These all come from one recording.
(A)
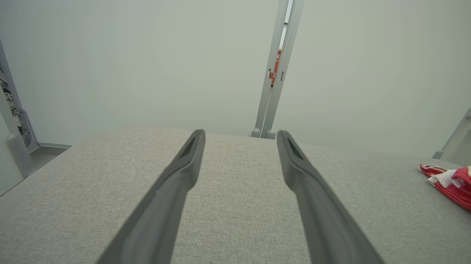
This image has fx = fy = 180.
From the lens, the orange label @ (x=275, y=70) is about 27.6 inches away.
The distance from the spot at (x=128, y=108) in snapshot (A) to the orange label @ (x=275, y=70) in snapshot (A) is 24.3 inches.
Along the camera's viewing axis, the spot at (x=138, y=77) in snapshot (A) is 27.0 inches out.
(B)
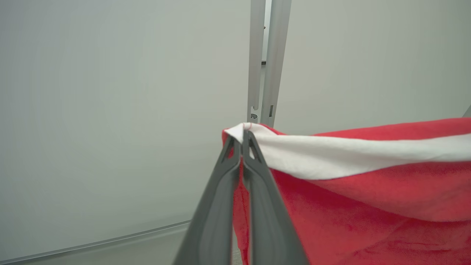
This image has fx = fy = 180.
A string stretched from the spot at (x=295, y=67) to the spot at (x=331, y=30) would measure 4.4 inches.
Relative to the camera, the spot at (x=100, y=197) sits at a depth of 20.0 inches.
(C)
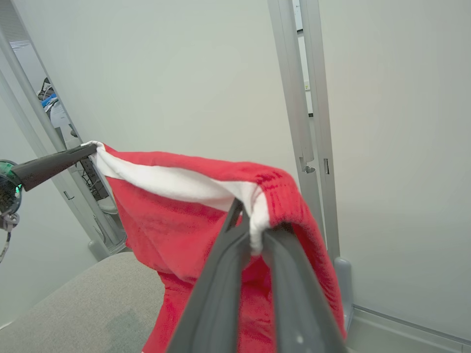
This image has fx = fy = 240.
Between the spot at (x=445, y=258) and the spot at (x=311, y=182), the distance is 11.3 inches.
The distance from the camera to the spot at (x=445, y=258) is 17.0 inches.
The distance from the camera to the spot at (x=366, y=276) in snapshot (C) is 22.1 inches.
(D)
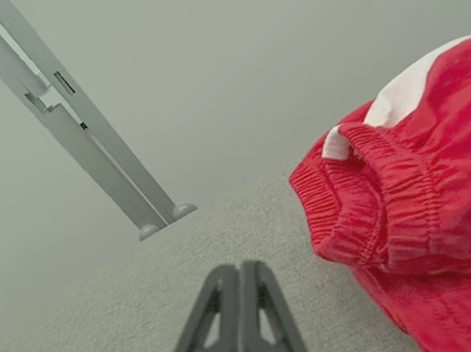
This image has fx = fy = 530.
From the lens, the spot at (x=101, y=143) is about 31.1 inches away.
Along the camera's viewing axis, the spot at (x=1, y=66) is 28.7 inches out.
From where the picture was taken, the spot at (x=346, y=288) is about 10.7 inches away.
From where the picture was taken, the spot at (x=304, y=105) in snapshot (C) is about 18.1 inches away.
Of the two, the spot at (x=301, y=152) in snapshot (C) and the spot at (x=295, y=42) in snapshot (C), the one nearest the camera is the spot at (x=295, y=42) in snapshot (C).
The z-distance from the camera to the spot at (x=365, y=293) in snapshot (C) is 23.2 inches.
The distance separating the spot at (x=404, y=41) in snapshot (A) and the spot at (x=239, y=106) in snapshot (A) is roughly 27.1 inches.
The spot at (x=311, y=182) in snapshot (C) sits 20.9 inches from the camera.
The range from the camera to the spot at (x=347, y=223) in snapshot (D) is 8.1 inches.
